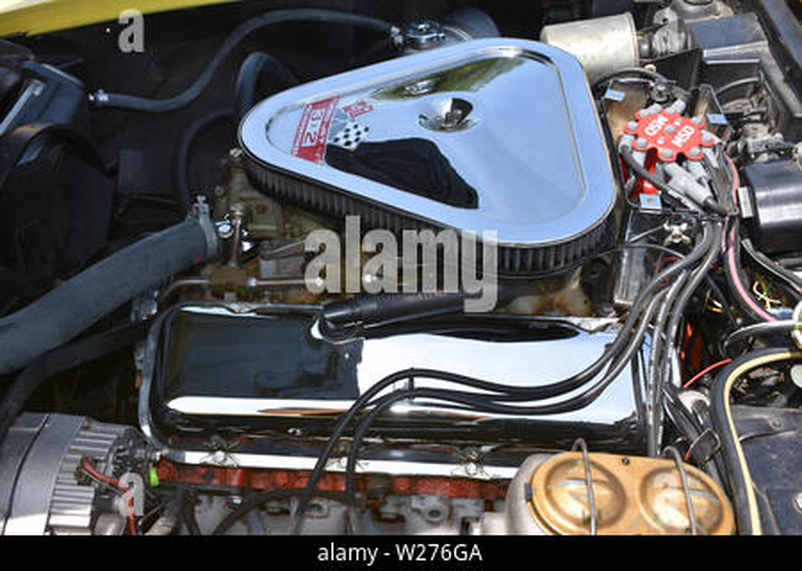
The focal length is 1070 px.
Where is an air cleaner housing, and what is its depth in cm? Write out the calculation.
Position in the image: (450, 148)
Edge pixels: (243, 127), (610, 166)
Apparent span = sqrt((610 - 243)**2 + (166 - 127)**2) = 369 px
Physical span ~ 39.0 cm
Distance from the camera = focal length * physical span / apparent span = 1070 * 39.0 / 369 = 113.1 cm
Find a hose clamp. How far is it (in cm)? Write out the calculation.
Position in the image: (205, 225)
Edge pixels: (198, 197), (216, 256)
Apparent span = sqrt((216 - 198)**2 + (256 - 197)**2) = 62 px
Physical span ~ 6.6 cm
Distance from the camera = focal length * physical span / apparent span = 1070 * 6.6 / 62 = 113.9 cm
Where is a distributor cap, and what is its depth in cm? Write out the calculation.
Position in the image: (669, 134)
Edge pixels: (626, 127), (713, 143)
Apparent span = sqrt((713 - 626)**2 + (143 - 127)**2) = 88 px
Physical span ~ 9.7 cm
Distance from the camera = focal length * physical span / apparent span = 1070 * 9.7 / 88 = 117.9 cm
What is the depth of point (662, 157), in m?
1.147
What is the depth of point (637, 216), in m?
1.112
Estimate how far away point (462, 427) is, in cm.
104.5
